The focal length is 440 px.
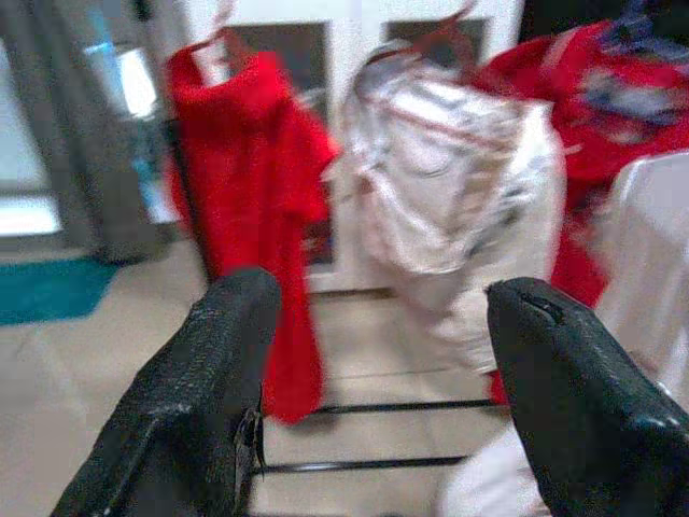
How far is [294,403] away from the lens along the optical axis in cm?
77.6

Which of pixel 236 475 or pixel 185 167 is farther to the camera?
pixel 185 167

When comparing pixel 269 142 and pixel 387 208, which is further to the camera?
pixel 387 208

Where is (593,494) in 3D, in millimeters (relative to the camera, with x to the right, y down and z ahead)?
(37, 36, 65)

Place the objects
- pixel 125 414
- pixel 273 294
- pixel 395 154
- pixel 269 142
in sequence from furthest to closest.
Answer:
1. pixel 395 154
2. pixel 269 142
3. pixel 273 294
4. pixel 125 414

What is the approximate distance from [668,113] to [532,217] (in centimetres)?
21.5

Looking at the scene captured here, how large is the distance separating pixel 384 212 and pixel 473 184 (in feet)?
0.453

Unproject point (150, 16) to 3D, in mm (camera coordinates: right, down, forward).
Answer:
(-227, -277, 493)

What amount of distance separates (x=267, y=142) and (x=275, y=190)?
0.197 ft

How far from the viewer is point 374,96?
0.644 metres

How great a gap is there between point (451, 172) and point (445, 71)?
135 mm

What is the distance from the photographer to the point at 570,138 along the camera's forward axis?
2.020 feet

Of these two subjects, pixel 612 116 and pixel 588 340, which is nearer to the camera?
pixel 588 340

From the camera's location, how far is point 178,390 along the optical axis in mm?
60

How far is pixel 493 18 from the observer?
3.062ft

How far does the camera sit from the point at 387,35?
3.109ft

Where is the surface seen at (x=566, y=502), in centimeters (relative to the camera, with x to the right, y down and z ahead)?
(3.7, 4.1, 7.2)

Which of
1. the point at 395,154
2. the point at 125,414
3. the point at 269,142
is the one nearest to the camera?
the point at 125,414

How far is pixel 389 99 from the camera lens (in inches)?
24.78

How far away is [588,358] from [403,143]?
59.8cm

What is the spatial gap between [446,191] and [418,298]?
0.577ft

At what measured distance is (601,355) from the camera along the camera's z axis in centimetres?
6.7

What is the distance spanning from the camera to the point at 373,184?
2.154ft
